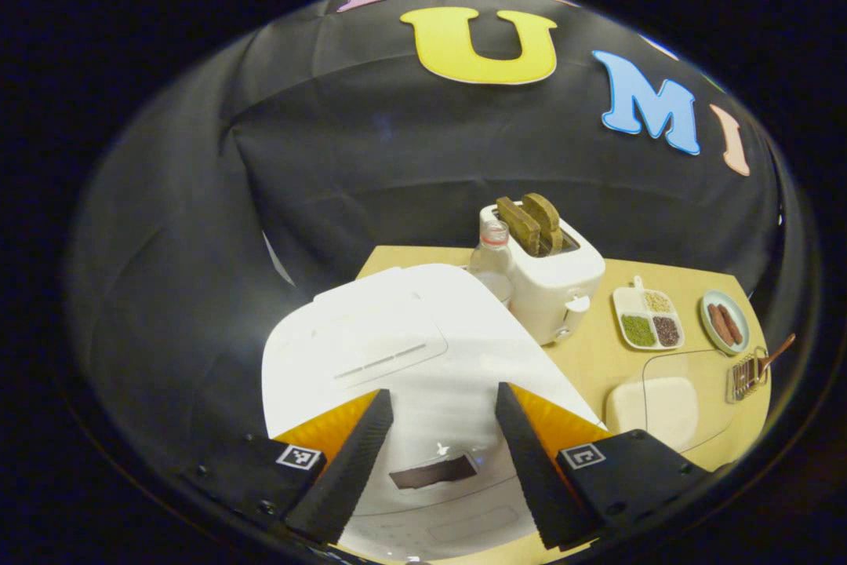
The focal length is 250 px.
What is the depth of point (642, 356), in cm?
36.4
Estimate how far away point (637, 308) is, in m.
0.446
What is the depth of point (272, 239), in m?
0.673
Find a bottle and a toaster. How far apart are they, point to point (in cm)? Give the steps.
Bottle: at (490, 256), depth: about 36.7 cm
Toaster: at (556, 279), depth: about 33.2 cm
Gap in the image plane: about 9.9 cm
Depth gap = 36.7 - 33.2 = 3.5 cm
Straight-line distance = sqrt(gap in the image plane^2 + depth gap^2) = sqrt(9.9^2 + 3.5^2) = 10.5 cm
